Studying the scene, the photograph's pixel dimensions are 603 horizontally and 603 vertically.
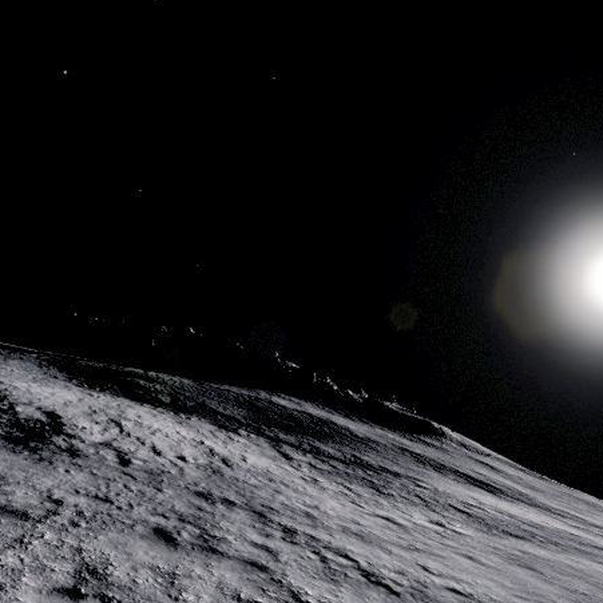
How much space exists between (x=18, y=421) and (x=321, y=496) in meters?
11.7

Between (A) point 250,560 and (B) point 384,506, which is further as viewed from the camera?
(B) point 384,506

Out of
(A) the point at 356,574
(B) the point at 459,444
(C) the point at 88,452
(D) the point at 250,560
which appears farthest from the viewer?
(B) the point at 459,444

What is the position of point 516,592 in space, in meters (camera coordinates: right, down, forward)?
(5.09, 6.94, 9.18)

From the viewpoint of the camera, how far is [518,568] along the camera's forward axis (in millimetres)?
11788

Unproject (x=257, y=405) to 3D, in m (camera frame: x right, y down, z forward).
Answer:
(-4.33, 11.17, 44.35)

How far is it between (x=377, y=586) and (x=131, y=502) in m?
5.62

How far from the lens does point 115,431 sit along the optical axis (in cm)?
1938

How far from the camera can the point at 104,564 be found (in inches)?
241

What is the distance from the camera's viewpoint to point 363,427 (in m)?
52.9

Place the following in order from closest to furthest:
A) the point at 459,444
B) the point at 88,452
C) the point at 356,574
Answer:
the point at 356,574 < the point at 88,452 < the point at 459,444

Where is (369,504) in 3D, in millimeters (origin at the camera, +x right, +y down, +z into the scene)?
(2957, 8774, 17447)

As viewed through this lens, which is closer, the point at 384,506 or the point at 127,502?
the point at 127,502

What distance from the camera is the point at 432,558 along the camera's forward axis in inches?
421

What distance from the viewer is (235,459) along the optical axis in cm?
2021

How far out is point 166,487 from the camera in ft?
39.1

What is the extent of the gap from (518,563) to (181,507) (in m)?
10.7

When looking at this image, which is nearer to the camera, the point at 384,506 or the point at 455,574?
the point at 455,574

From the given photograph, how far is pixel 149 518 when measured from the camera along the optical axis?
875 cm

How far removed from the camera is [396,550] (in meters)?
10.7

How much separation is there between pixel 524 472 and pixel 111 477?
77.6m

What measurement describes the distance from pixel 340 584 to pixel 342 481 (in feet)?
49.7

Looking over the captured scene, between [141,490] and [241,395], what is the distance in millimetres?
37700
